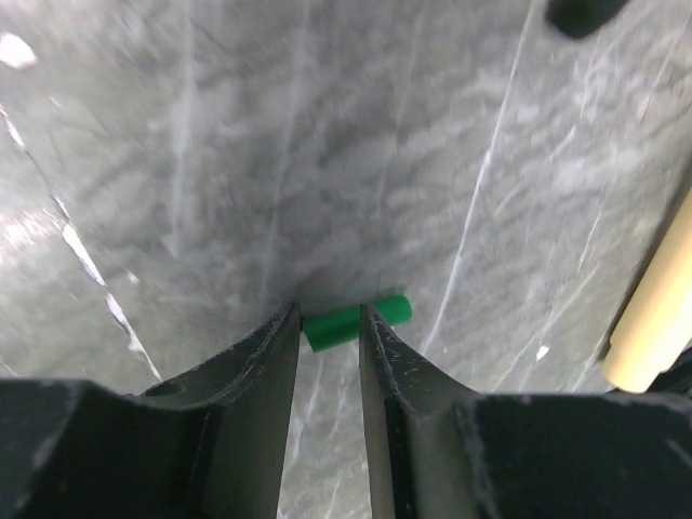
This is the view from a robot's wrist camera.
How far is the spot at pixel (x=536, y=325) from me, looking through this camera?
About 21.5 cm

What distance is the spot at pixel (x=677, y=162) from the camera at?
About 19.9 cm

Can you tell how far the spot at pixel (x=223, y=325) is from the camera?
About 14.4 cm

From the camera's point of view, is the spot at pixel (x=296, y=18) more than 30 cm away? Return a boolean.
False

